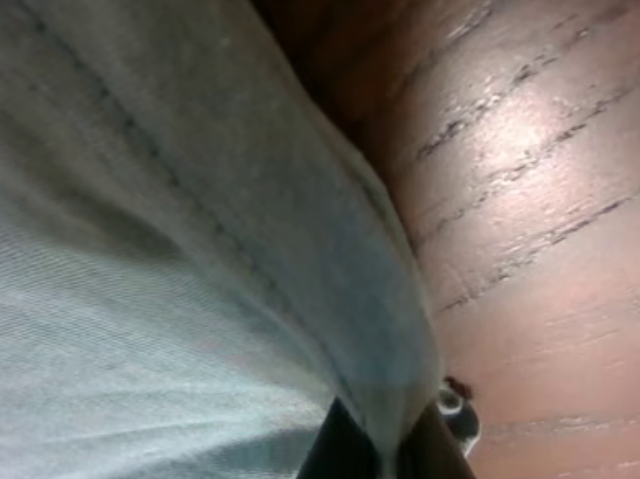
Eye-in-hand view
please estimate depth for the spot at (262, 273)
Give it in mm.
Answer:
74 mm.
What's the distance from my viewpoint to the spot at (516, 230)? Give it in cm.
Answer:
6.7 cm.
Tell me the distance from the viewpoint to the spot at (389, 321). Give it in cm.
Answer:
7.7 cm.
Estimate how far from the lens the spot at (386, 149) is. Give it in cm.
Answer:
5.9 cm.
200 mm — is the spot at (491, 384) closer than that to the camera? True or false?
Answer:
True.
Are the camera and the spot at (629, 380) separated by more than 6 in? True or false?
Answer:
False.
